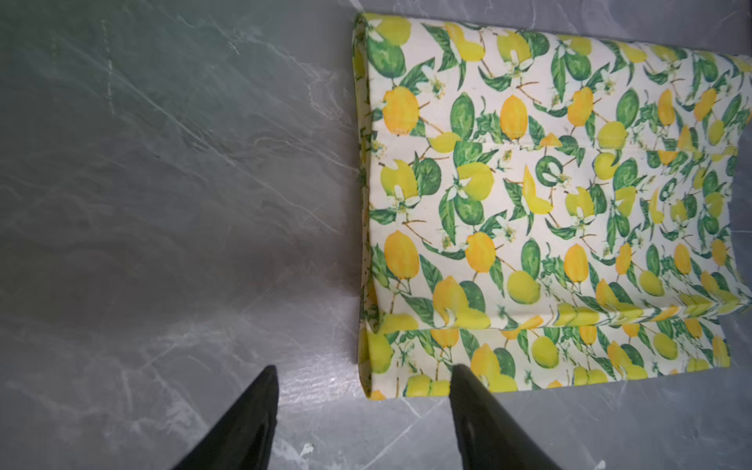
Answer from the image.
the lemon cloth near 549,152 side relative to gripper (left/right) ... Right.
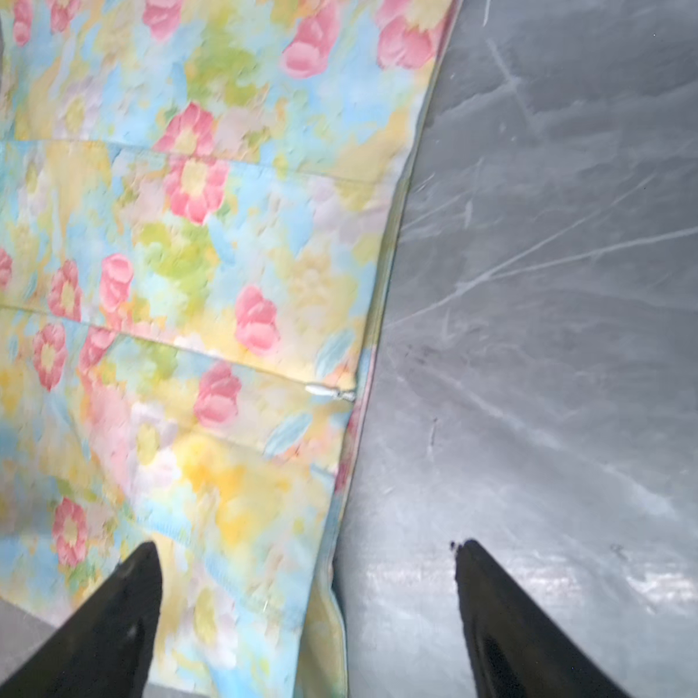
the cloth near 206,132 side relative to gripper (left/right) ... Left.
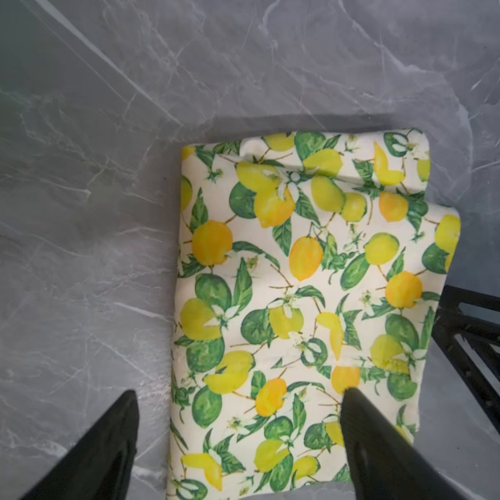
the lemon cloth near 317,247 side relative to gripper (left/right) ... Right.
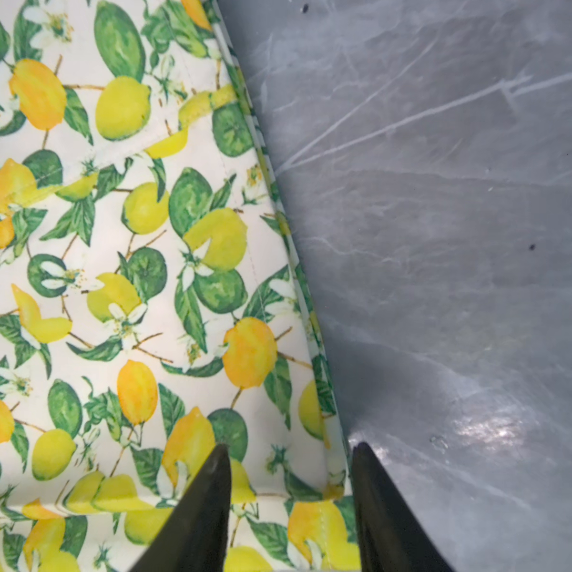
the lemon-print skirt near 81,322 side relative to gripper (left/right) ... Left.
